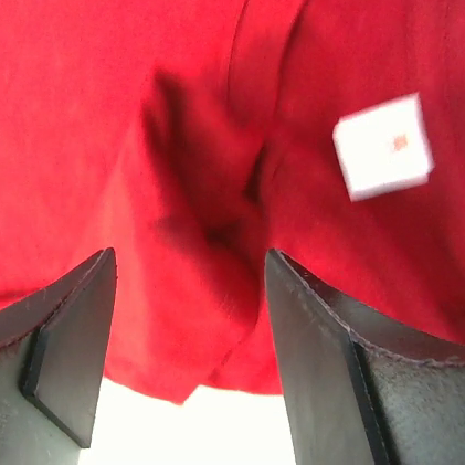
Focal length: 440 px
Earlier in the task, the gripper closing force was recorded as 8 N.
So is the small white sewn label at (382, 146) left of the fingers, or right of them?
right

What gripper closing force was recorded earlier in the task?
8 N

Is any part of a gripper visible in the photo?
Yes, two gripper fingers.

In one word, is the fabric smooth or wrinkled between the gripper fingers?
Wrinkled

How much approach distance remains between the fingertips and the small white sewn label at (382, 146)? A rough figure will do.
approximately 3cm

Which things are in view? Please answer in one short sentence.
Red fabric, a small white label-like patch, two grey gripper fingers and a white surface are in view.

